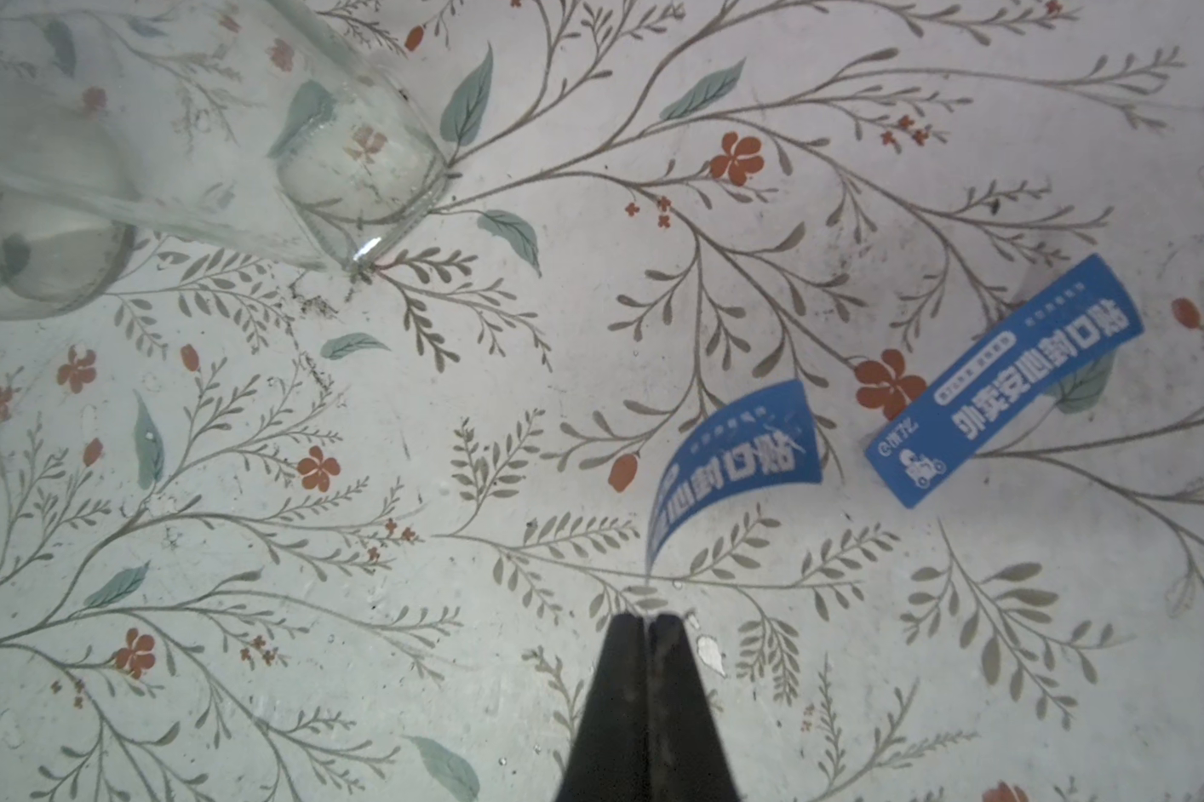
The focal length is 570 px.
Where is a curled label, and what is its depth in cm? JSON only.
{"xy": [738, 445], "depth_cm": 16.7}
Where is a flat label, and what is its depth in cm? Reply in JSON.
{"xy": [1004, 380], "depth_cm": 15.8}
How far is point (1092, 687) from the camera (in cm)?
14.8
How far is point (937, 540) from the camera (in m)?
0.16
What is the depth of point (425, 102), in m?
0.19
